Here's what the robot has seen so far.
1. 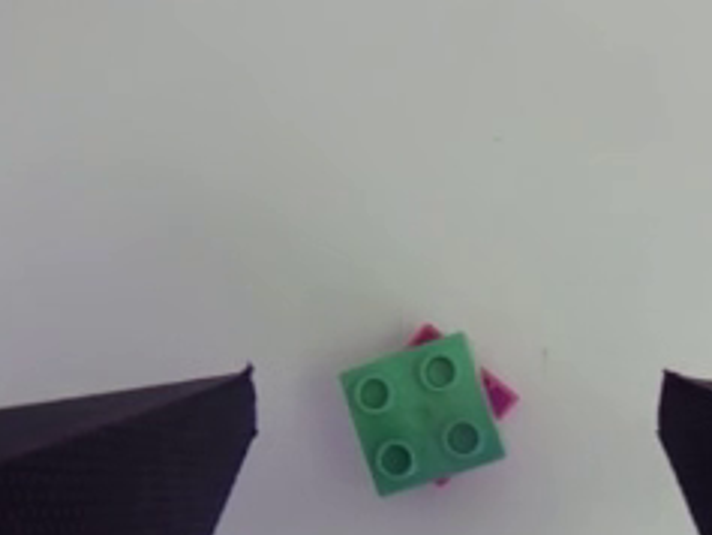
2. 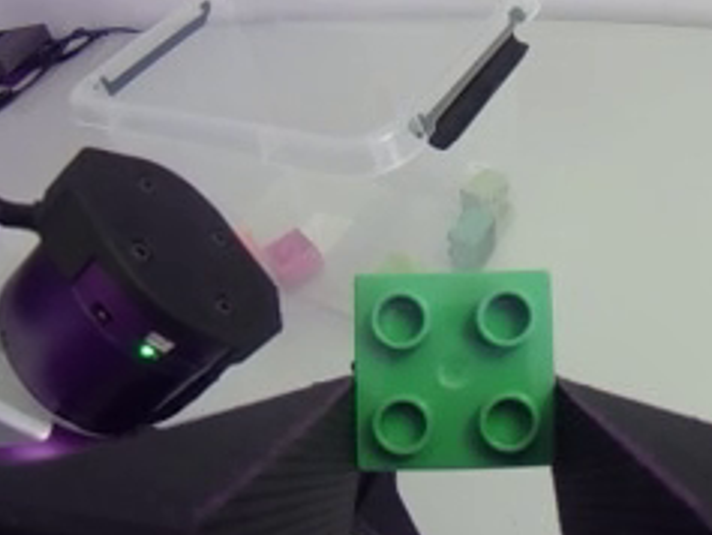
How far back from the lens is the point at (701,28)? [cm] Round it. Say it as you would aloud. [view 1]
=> Twenty centimetres
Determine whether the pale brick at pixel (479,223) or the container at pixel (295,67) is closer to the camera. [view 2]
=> The pale brick
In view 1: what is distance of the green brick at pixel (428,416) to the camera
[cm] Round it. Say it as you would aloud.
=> Sixteen centimetres
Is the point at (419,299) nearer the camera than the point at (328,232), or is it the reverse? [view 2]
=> The point at (419,299)
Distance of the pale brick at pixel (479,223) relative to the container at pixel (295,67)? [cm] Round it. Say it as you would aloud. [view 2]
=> Twenty-two centimetres
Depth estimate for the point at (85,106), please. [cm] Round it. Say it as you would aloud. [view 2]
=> Forty-three centimetres
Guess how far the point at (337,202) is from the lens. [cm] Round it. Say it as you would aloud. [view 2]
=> Thirty-seven centimetres
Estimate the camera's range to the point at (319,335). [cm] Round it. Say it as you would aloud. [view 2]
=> Forty-seven centimetres
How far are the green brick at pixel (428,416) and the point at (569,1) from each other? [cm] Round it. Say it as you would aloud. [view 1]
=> Fifteen centimetres
